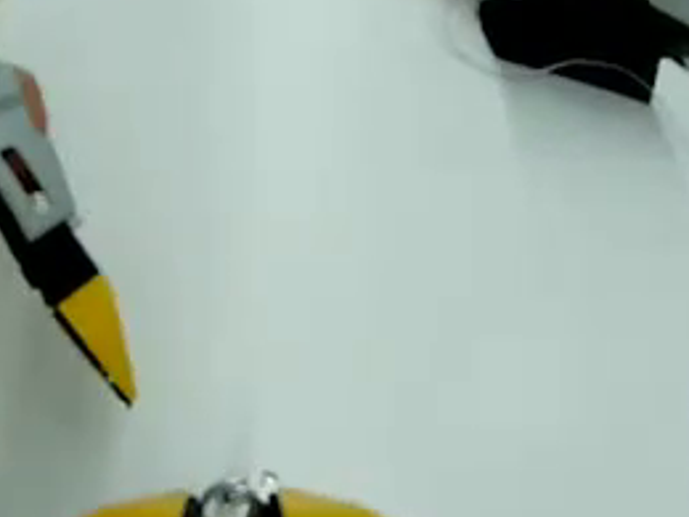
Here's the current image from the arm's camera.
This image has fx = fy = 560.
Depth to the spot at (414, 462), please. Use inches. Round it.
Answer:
11 inches
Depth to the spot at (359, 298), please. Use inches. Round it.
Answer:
12 inches
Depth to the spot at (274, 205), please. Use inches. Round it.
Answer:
12 inches
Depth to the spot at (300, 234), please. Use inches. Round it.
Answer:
12 inches
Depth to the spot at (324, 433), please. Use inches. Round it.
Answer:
10 inches
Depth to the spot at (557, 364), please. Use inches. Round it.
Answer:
13 inches
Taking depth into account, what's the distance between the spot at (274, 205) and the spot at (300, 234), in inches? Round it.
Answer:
1 inch
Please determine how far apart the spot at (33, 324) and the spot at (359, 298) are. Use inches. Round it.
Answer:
7 inches
